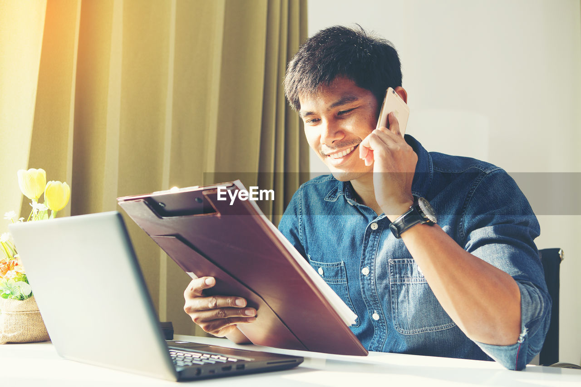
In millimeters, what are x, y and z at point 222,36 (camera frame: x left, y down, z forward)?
(259, -598, 1731)

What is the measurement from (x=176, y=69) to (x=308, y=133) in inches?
27.9

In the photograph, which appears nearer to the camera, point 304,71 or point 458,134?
point 304,71

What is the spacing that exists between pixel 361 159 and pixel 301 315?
0.53 meters

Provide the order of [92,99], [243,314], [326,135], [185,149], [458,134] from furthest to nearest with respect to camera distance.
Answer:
[458,134]
[185,149]
[92,99]
[326,135]
[243,314]

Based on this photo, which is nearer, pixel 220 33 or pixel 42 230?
pixel 42 230

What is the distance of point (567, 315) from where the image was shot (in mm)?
2338

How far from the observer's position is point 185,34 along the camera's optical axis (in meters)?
1.65

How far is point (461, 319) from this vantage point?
697mm

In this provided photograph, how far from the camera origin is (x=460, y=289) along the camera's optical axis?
70cm

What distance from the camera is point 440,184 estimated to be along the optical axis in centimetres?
103

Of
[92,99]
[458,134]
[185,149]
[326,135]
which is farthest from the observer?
[458,134]

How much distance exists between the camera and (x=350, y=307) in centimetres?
110

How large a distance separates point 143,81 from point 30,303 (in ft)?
2.74

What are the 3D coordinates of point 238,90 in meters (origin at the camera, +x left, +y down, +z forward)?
(0.21, -0.42, 1.85)

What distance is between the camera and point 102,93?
1.37 meters

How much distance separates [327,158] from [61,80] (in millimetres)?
788

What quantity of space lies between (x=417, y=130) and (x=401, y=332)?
158 centimetres

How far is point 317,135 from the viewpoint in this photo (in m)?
1.12

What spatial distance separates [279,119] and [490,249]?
4.39ft

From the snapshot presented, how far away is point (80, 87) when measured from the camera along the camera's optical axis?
53.3 inches

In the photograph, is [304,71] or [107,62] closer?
[304,71]

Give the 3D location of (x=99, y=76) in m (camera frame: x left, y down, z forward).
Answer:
(0.58, -0.35, 1.38)
